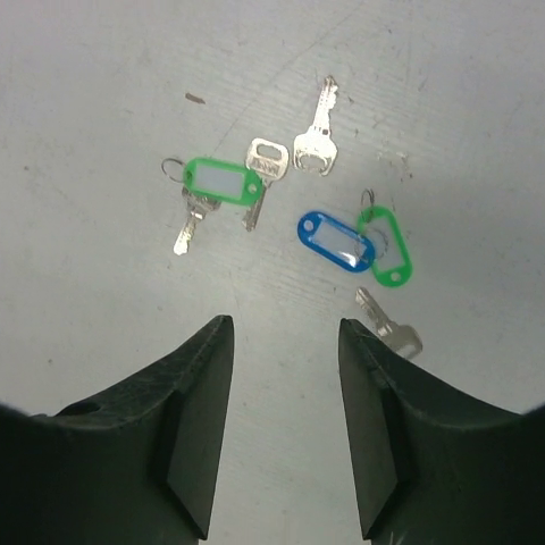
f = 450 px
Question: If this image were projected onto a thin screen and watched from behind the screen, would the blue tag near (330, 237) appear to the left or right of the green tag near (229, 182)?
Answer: Left.

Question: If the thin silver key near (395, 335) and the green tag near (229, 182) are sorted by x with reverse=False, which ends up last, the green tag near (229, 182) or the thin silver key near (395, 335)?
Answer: The thin silver key.

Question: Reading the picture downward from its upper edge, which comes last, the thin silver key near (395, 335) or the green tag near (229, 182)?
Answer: The thin silver key.

